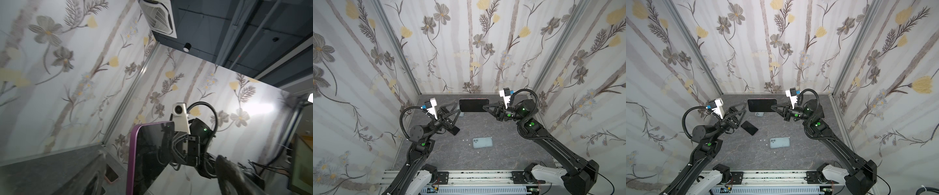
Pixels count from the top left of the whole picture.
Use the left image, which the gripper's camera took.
- distance from fingertips to the phone at (148, 152)? (Unit: centimeters) Answer in JSON.
- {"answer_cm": 4.0}
